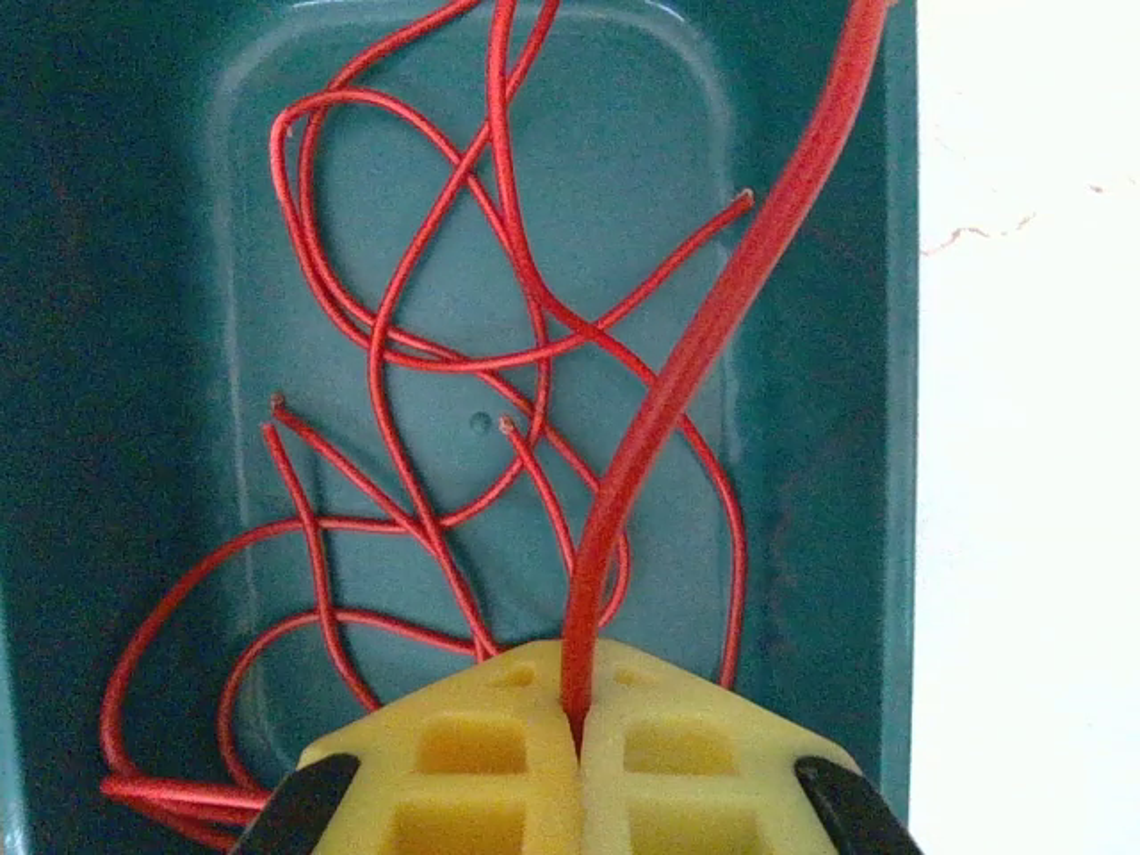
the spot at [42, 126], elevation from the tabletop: 4.7 centimeters
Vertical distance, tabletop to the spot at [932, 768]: 0.0 centimeters
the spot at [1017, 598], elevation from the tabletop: 0.0 centimeters
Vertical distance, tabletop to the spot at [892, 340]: 6.4 centimeters
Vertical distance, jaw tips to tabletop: 9.2 centimeters
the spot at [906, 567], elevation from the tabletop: 6.5 centimeters
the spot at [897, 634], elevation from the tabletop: 6.4 centimeters
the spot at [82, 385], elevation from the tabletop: 4.1 centimeters
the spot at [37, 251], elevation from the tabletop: 5.0 centimeters
